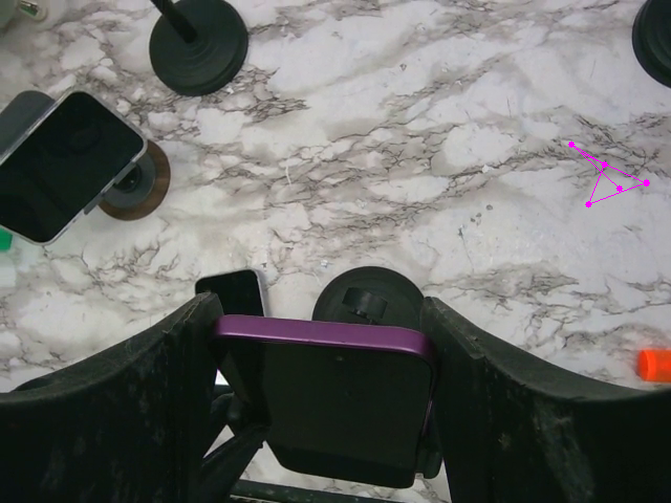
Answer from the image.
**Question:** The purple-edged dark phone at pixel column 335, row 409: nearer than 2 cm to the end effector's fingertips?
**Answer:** nope

